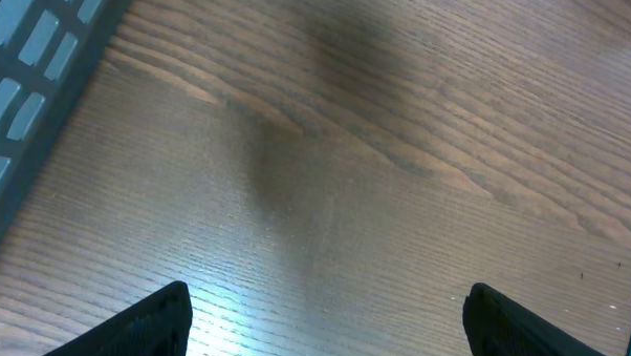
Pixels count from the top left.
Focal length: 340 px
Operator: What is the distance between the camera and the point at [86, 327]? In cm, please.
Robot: Depth: 22.0 cm.
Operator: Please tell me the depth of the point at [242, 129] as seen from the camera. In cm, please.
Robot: Estimated at 24.6 cm.
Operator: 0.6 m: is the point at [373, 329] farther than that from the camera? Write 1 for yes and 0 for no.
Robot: 0
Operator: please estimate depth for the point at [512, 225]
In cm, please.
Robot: 26.8 cm.
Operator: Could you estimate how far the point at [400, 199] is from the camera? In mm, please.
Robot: I'd say 257 mm.
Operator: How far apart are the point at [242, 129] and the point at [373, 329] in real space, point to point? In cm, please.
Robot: 17.3 cm or so.
